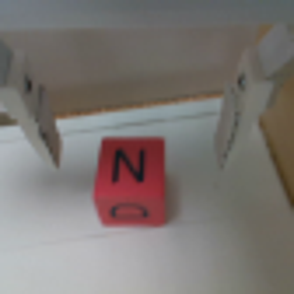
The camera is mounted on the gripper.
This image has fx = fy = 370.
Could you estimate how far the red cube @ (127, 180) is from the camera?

19.3 centimetres.

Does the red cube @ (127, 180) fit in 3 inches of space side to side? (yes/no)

Yes.

